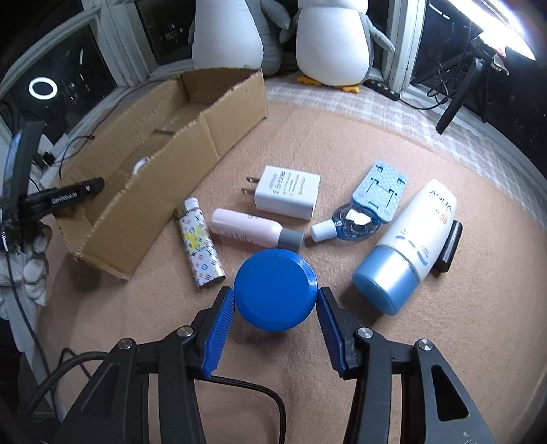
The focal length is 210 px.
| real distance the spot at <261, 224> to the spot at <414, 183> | 16.5 centimeters |
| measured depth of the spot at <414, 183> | 18.0 centimeters |
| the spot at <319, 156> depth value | 20.2 centimeters |
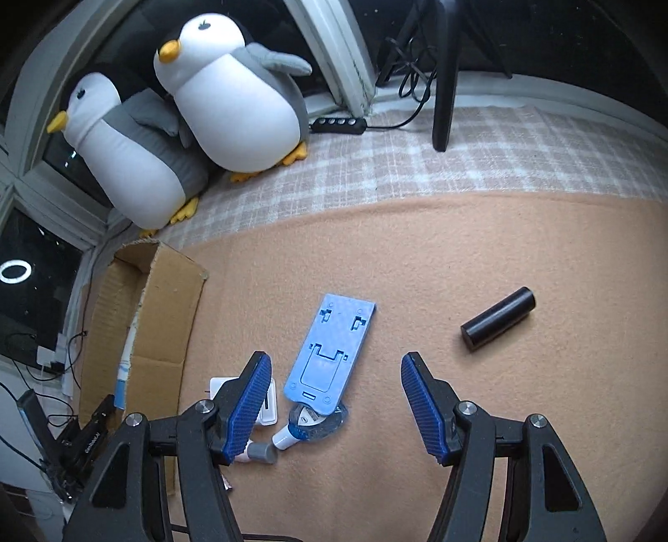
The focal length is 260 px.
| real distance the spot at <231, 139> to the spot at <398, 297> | 21.8 centimeters |
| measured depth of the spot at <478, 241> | 16.4 centimeters |
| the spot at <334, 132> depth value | 26.3 centimeters |
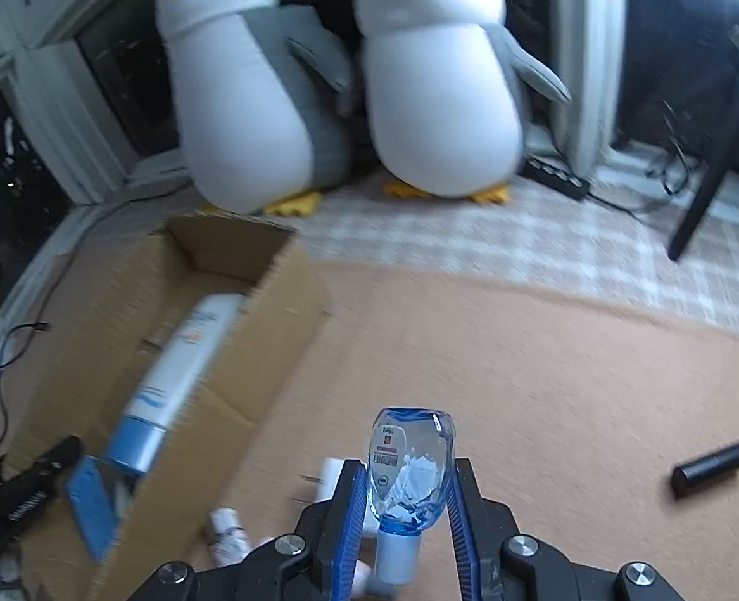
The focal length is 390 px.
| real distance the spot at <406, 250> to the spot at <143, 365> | 23.0 centimeters |
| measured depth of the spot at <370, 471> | 11.1 centimeters |
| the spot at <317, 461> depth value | 20.1 centimeters |
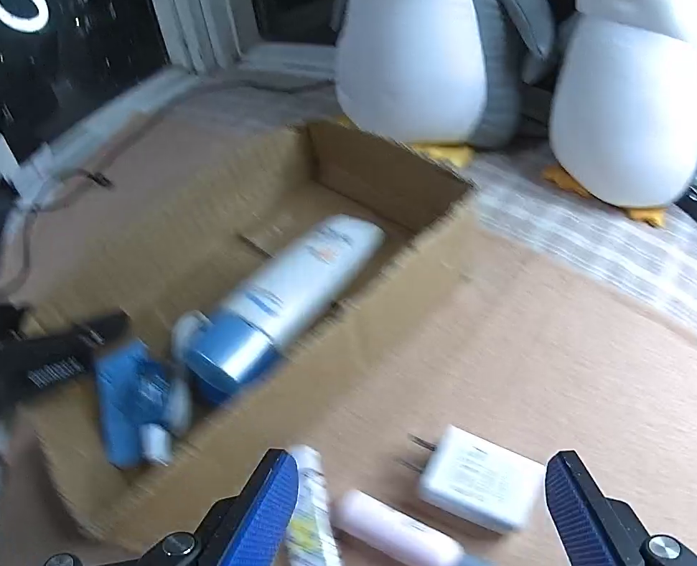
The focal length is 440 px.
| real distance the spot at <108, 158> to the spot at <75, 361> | 39.3 centimeters |
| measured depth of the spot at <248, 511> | 8.3 centimeters |
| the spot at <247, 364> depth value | 20.7 centimeters |
